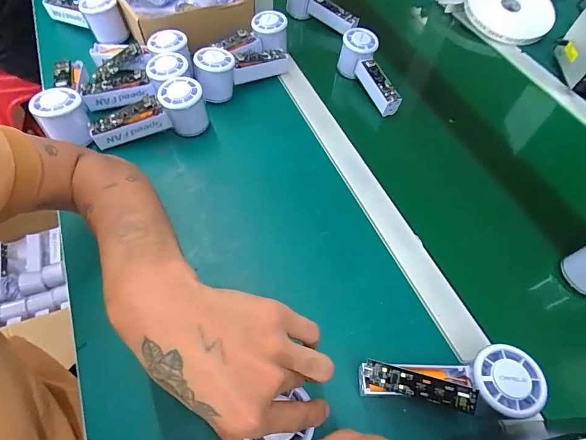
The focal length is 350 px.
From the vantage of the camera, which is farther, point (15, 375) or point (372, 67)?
point (372, 67)

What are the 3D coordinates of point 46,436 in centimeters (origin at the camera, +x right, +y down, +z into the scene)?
(-22.8, 20.1, 32.3)

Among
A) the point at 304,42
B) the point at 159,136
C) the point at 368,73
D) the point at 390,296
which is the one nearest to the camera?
the point at 390,296

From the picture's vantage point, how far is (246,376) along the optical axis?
20.8 cm

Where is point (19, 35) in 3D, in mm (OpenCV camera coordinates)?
(-696, -468, 899)

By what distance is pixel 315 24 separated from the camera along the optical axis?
2.300 feet

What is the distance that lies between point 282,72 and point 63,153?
0.38m

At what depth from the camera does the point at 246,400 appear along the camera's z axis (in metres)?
0.20

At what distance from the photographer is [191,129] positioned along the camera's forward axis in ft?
1.59

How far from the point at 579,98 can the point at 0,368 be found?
890 mm

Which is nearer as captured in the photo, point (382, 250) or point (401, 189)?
point (382, 250)

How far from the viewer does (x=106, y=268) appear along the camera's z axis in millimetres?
222

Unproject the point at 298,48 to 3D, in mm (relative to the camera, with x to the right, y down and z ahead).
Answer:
(12, -367, 750)

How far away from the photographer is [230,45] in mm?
559

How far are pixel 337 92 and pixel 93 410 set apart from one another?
1.944ft

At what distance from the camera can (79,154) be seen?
333 millimetres

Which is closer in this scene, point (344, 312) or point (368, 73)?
point (344, 312)

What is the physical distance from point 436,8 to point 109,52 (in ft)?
2.26

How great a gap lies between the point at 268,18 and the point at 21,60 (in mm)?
803

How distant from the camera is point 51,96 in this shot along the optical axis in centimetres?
43.2

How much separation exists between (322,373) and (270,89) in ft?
1.49

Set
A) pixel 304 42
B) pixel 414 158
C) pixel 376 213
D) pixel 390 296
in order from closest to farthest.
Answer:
pixel 390 296
pixel 376 213
pixel 414 158
pixel 304 42

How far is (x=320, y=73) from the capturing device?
0.75 metres
